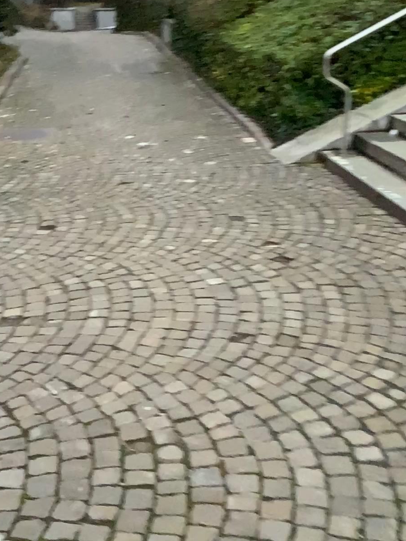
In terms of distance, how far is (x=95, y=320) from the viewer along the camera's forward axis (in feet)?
11.6

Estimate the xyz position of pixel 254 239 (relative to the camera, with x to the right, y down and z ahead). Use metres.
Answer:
(0.33, -0.20, 4.62)

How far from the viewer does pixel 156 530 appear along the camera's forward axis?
217 centimetres

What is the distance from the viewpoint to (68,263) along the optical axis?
4.28 meters

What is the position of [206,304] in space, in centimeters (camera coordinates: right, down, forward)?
(2, 18, 373)

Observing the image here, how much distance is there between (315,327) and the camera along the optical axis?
349 cm

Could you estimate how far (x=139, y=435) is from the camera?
263cm

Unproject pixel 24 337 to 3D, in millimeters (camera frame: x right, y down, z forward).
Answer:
(-850, 321, 3387)

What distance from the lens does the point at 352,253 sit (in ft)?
14.5

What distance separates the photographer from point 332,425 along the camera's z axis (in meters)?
2.70

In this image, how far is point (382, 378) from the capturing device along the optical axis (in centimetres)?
304

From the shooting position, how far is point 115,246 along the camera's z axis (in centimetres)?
454
